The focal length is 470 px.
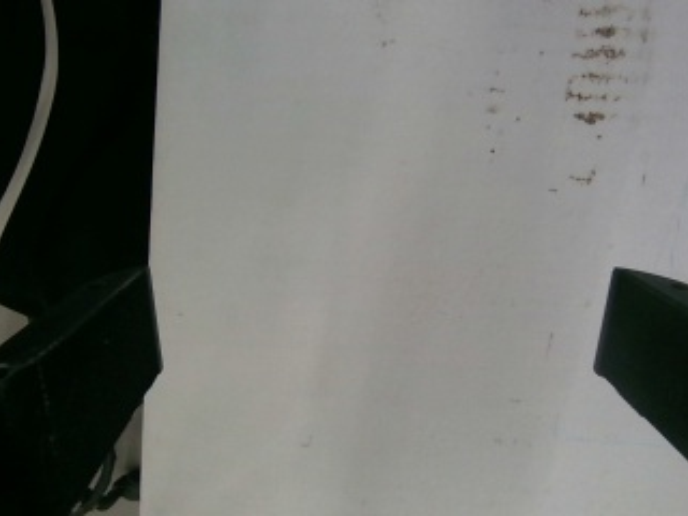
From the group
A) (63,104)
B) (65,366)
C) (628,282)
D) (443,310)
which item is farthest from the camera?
(63,104)

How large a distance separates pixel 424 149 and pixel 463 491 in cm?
20.8

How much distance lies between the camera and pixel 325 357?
27.4 cm

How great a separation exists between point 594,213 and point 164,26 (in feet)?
0.85

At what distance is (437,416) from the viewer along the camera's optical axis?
0.922 feet

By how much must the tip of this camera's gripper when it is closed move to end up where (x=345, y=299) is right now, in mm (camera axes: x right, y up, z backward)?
(-6, -18, -157)

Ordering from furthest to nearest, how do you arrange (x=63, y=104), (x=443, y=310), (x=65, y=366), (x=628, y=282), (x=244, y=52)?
(x=63, y=104), (x=443, y=310), (x=244, y=52), (x=628, y=282), (x=65, y=366)

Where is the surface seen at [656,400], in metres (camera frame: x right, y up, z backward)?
(0.056, -0.025, -0.084)

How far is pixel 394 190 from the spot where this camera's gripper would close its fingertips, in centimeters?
15.7

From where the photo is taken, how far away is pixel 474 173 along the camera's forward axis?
26.2 cm

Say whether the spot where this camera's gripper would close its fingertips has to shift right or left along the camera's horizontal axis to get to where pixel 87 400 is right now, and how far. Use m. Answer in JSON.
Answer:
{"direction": "left", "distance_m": 0.046}

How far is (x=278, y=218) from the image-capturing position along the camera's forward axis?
0.26 metres

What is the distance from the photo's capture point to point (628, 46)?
0.834 ft

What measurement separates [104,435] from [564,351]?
10.44 inches

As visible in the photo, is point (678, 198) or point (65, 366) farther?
point (678, 198)

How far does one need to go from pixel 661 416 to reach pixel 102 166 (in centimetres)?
37.3

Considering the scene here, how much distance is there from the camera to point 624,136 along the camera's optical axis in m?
0.26

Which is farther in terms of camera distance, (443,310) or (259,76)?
(443,310)

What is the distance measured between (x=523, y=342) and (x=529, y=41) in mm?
168

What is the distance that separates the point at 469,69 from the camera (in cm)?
25.3

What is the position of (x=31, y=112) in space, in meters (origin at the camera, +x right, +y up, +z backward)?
(-0.228, 0.106, -0.333)

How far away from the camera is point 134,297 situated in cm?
8.5

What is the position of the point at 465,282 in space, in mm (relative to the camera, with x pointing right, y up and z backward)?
(69, -14, -270)

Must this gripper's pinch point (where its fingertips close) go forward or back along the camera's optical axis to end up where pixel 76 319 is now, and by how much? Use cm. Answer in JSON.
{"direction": "back", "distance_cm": 4.2}

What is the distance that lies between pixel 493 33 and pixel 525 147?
2.49 inches

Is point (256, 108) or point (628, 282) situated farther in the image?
point (256, 108)

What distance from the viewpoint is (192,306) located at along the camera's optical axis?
26.7 centimetres
